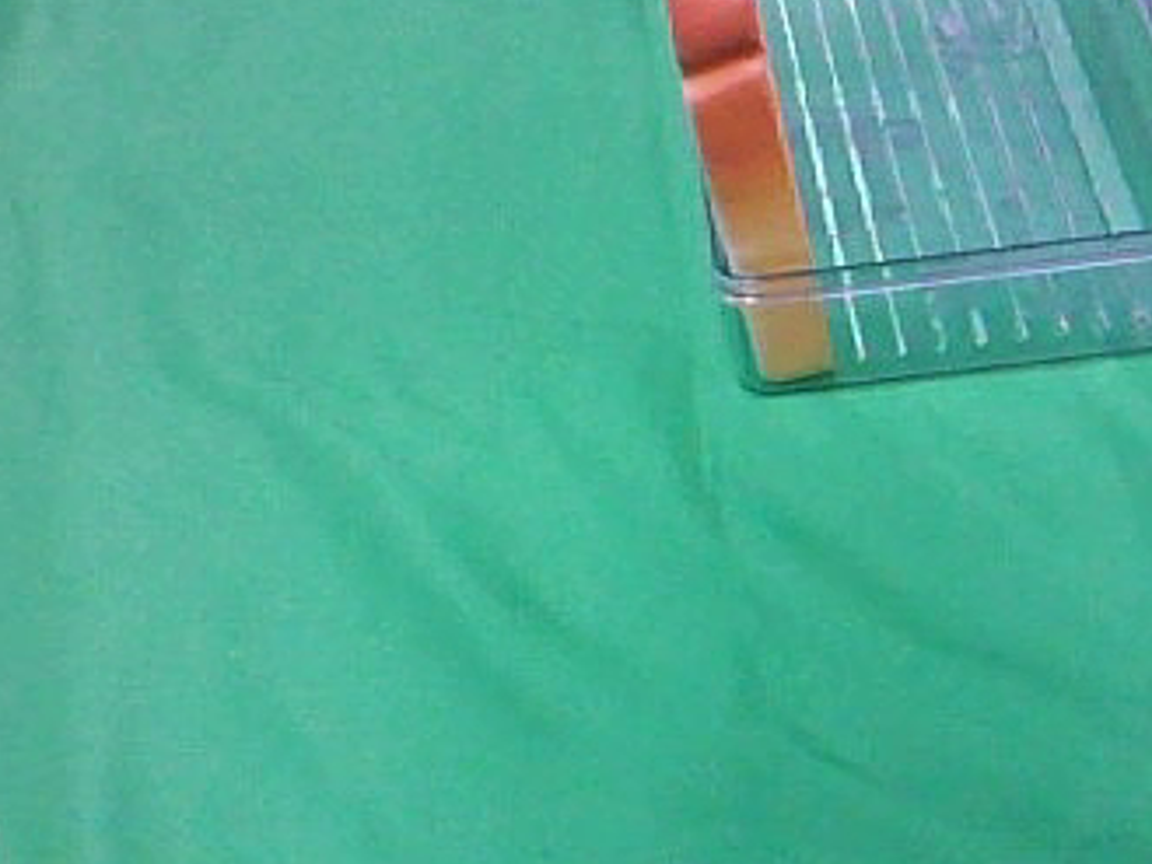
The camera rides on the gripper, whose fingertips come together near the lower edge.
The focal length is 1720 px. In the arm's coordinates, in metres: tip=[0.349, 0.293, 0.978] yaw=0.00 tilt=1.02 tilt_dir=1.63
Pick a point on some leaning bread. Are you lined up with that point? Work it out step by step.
Leaning bread: at (709, 33)
Spot straight below the gripper: below the image
Error right in the image ≈ 0.005 m
Error up in the image ≈ 0.247 m
Image right, in the arm's axes = (cos(yaw), sin(yaw)) = (cos(0.00), sin(0.00)) = (1.000, 0.000)
Image up, in the arm's axes = (-sin(yaw), cos(yaw)) = (0.000, 1.000)
Move = error right × image right + error up × image up = 0.005 × (1.000, 0.000) + 0.247 × (0.000, 1.000) = (0.005, 0.247) m
New position = tip + move = (0.349, 0.293) + (0.005, 0.247) = (0.354, 0.540) m
Distance to move = √(0.005² + 0.247²) = 0.247 m
Lined up (within 0.02 m)? 0.247 ≥ 0.02, so no
